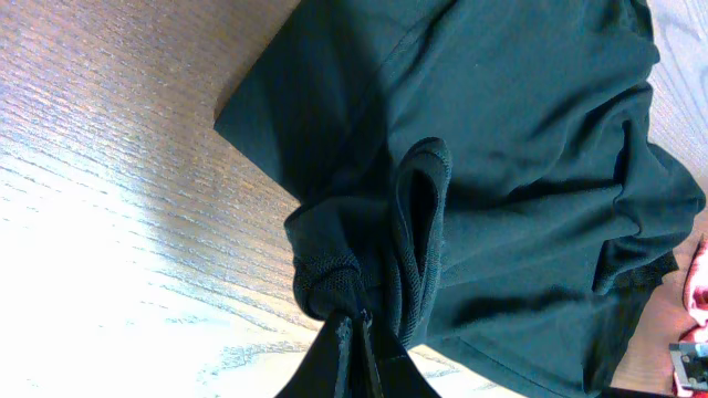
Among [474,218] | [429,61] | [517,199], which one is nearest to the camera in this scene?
[429,61]

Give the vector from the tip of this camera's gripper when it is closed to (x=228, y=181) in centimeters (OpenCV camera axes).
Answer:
(-7.1, -4.4, 10.4)

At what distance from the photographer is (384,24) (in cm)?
21.7

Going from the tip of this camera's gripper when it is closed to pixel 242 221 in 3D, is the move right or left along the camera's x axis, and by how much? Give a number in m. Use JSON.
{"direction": "left", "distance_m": 0.065}

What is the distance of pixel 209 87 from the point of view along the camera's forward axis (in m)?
0.189

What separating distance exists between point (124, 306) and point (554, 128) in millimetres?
331

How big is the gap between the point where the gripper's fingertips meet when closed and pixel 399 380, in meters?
0.039

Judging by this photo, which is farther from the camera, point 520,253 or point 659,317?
point 659,317

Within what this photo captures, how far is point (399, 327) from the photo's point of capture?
0.124 meters

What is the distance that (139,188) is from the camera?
179 mm

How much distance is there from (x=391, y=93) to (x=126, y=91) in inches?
5.61

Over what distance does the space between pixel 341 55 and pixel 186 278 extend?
154mm

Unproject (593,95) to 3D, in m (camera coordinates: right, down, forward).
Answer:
(0.213, -0.095, 0.323)

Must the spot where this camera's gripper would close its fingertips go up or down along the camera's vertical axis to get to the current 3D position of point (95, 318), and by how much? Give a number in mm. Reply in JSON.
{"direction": "down", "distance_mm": 26}

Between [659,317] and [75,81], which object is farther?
[659,317]

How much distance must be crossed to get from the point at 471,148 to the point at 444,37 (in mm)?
82

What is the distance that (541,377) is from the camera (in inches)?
14.28

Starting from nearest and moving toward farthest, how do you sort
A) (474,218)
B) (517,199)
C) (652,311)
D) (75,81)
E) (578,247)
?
(75,81)
(474,218)
(517,199)
(578,247)
(652,311)

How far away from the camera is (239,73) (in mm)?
195

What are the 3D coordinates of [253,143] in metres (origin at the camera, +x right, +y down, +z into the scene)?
(-0.058, -0.032, 0.200)

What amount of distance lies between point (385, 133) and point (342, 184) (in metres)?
0.043

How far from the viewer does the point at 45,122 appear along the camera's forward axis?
0.158 metres

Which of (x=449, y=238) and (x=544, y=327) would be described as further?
(x=544, y=327)

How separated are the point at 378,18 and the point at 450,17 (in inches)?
2.00

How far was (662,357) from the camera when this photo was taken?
1.755 ft

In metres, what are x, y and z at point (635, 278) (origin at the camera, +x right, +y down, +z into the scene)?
(0.335, 0.095, 0.430)

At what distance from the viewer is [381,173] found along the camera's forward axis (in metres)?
0.222
